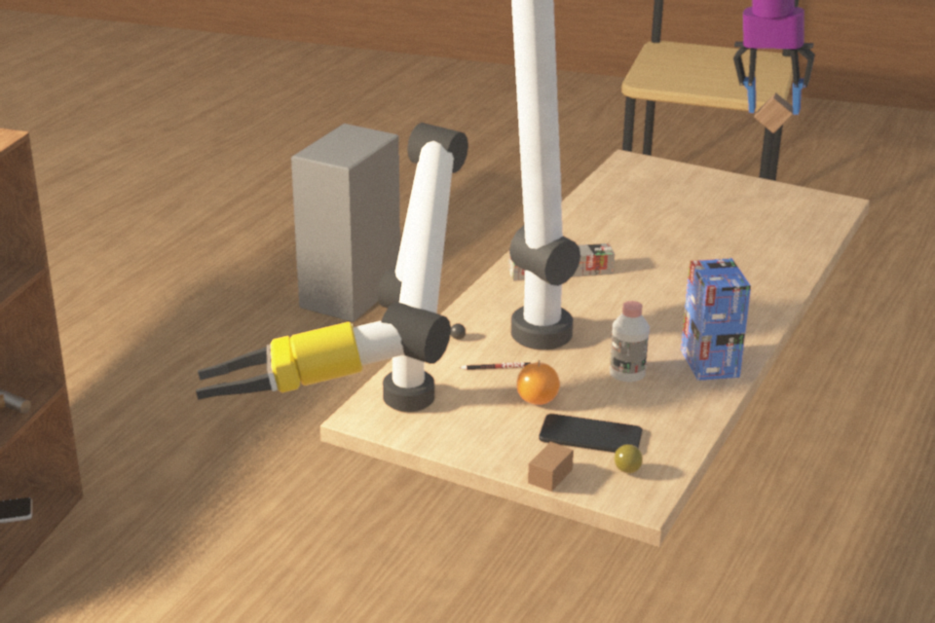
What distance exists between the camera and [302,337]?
168.6 cm

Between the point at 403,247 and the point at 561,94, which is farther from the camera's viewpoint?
the point at 561,94

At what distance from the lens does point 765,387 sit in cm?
343.3

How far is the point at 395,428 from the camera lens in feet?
6.853

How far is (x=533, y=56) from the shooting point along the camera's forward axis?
6.695 feet

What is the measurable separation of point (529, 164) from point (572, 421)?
386mm

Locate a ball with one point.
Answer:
(628,458)

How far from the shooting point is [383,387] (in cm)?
213.4

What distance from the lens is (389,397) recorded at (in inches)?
83.61

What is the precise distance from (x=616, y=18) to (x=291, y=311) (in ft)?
6.716

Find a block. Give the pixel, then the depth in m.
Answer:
[774,113], 2.486 m

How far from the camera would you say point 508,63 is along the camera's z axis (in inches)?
211.56

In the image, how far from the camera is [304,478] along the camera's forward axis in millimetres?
3096

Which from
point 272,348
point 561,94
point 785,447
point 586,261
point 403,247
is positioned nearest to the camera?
point 272,348

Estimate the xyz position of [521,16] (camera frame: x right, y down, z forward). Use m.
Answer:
(0.076, -0.414, 2.013)

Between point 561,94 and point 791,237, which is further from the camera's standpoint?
point 561,94

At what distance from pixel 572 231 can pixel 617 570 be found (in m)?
0.693

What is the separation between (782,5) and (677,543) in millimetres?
1125

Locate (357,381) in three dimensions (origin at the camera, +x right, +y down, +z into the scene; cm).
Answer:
(-26.2, 16.7, 343.9)
